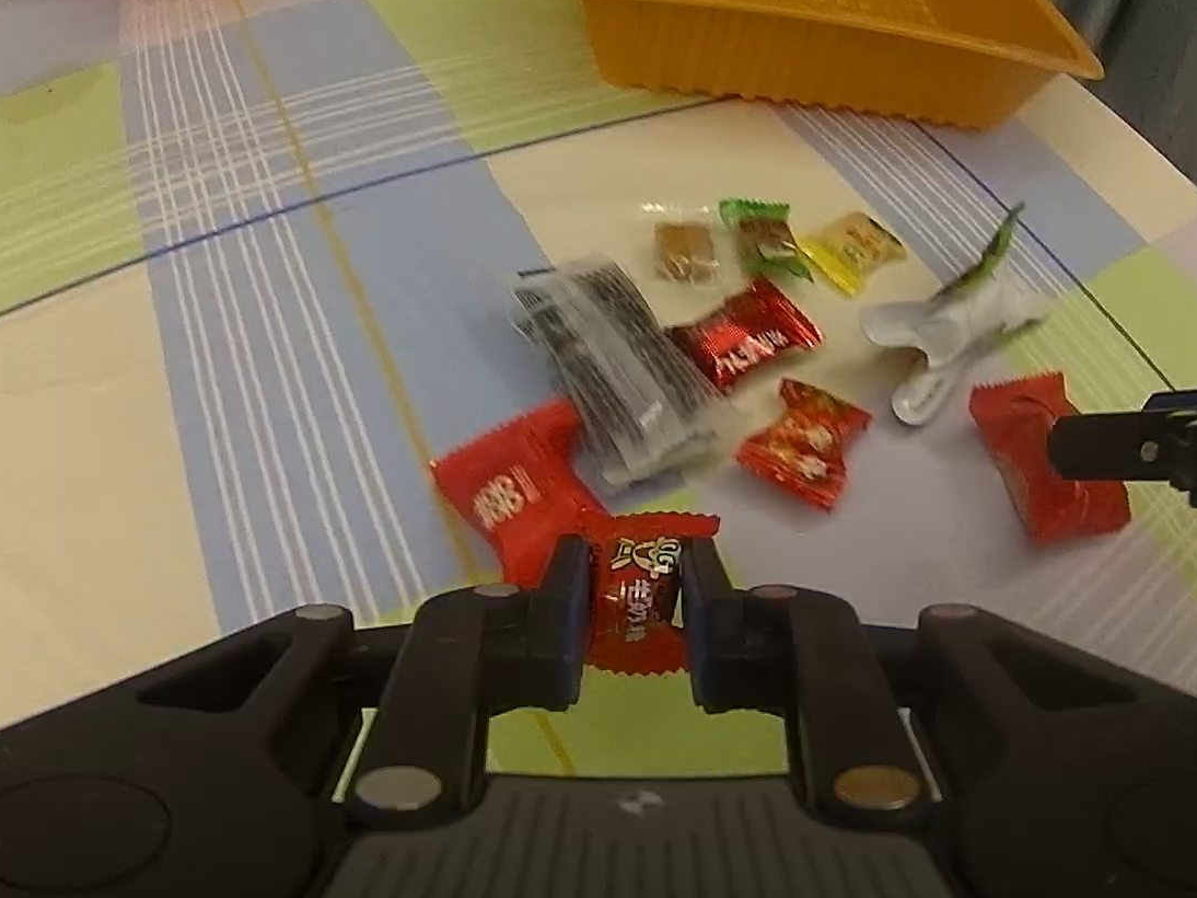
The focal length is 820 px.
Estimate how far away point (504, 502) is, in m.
0.217
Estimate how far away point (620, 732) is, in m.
0.203
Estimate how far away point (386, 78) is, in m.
0.370
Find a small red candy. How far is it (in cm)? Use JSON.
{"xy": [754, 327], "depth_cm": 28.1}
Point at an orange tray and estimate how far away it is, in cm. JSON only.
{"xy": [783, 21], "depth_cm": 33.6}
